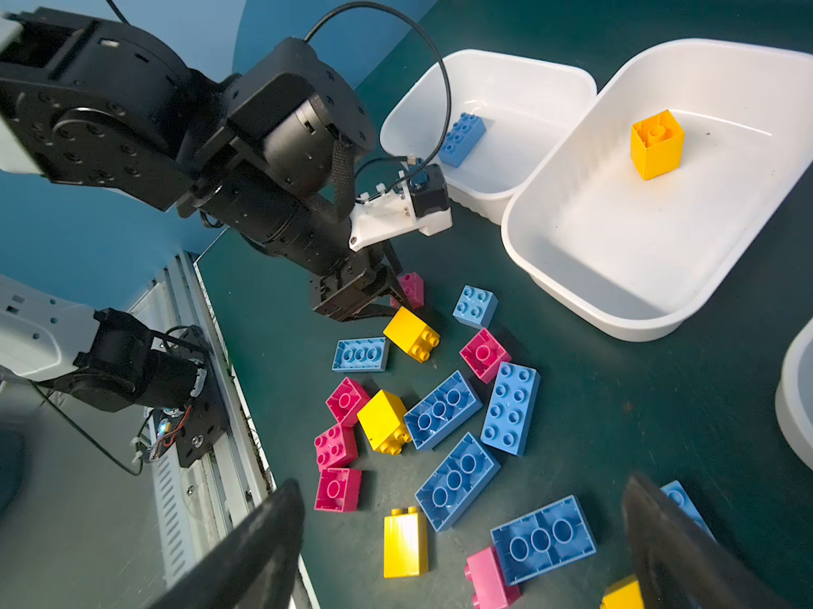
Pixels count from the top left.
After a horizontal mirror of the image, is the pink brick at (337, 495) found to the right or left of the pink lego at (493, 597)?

right

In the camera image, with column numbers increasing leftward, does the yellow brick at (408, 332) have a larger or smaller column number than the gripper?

larger

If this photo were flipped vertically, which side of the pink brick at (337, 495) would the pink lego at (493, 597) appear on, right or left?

right

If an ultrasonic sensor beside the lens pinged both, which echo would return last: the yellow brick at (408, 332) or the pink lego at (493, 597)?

the yellow brick

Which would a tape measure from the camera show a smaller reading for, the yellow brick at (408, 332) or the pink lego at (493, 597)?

the pink lego

